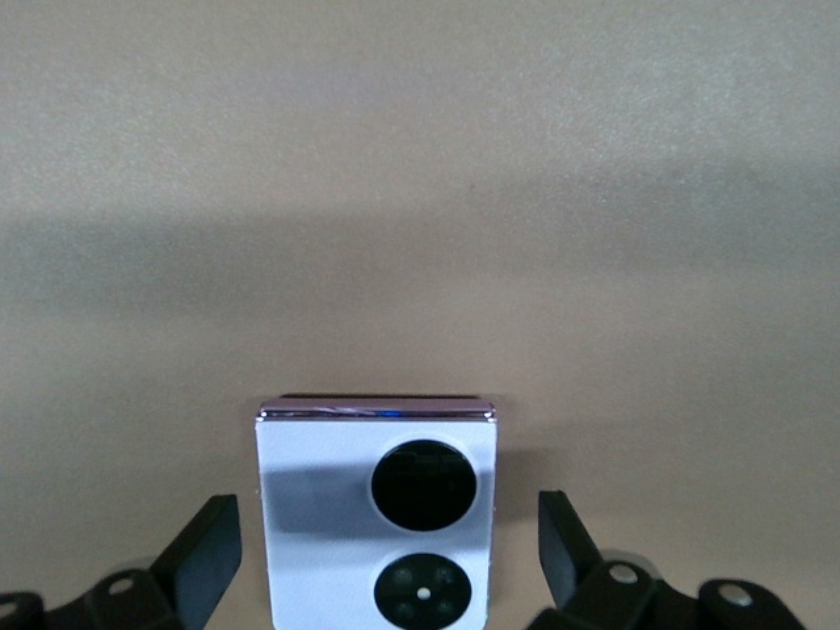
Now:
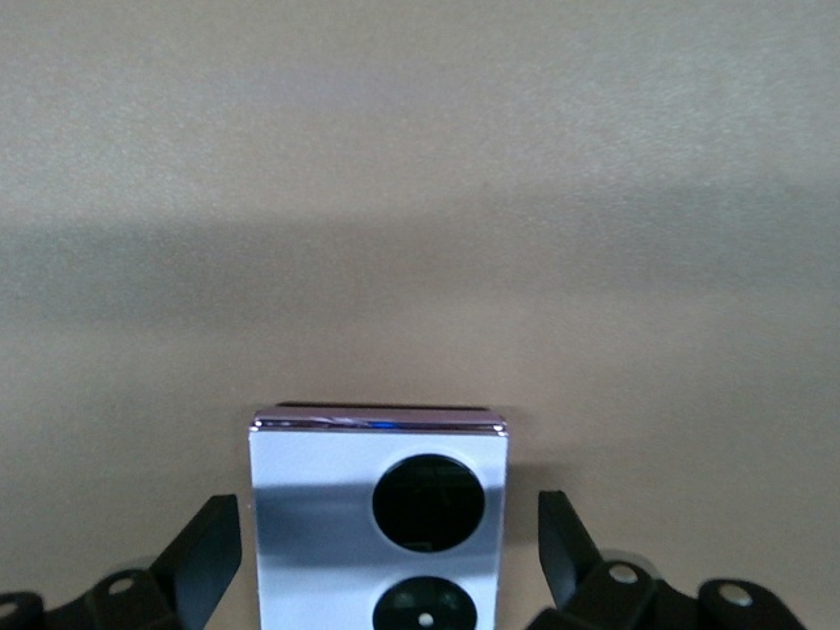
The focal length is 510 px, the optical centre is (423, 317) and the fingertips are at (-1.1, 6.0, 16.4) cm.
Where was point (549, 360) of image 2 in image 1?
[535, 350]
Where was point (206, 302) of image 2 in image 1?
[212, 302]
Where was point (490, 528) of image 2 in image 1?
[482, 507]
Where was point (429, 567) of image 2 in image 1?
[426, 545]
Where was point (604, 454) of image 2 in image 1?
[589, 438]
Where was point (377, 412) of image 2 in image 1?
[375, 402]
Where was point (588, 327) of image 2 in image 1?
[572, 318]
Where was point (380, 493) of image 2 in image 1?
[379, 476]
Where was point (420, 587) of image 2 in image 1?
[418, 563]
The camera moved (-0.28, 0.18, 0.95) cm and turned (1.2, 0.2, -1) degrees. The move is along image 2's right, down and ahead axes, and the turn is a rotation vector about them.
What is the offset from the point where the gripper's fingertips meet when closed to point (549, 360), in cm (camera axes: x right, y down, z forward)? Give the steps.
Match in image 1: (535, 350)
Lens distortion: small
Without the rotation = (535, 350) rotated by (-1.2, -0.2, 1) degrees = (533, 363)
Shift in x = 533 − 549 = -16 px
Pixels from centre = 533 − 423 = 110 px
Depth = (focal length × move right − pixels from centre × move ahead) ÷ shift = (510 × (-0.28) − 110 × 0.95) ÷ (-16) = (-142.8 − 104.5) ÷ (-16) = -247.3 ÷ (-16) = 15.5 cm
Right of the camera = (x − centre x) × depth ÷ focal length = (549 − 423) × 15.5 ÷ 510 = 3.8 cm
Down from the camera = (y − centre y) × depth ÷ focal length = (360 − 317) × 15.5 ÷ 510 = 1.3 cm
Offset = (right, down, depth) − fingertips = (3.8, 1.3, 15.5) − (-1.1, 6.0, 16.4) = (4.9, -4.7, -0.9) cm
Between the fingers? no
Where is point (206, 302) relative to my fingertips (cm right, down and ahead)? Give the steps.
Match in image 1: (212, 302)
Lens distortion: small
Without the rotation = (212, 302) rotated by (-1.2, -0.2, 1) degrees = (210, 309)
Shift in y = 309 − 302 = 7 px, too small to triangulate
Estimated depth ≈ 14.6 cm
Right of the camera = (x − centre x) × depth ÷ focal length = (206 − 423) × 14.6 ÷ 510 = -6.2 cm
Down from the camera = (y − centre y) × depth ÷ focal length = (302 − 317) × 14.6 ÷ 510 = -0.4 cm
Offset = (right, down, depth) − fingertips = (-6.2, -0.4, 14.6) − (-1.1, 6.0, 16.4) = (-5.1, -6.4, -1.8) cm
Between the fingers? no
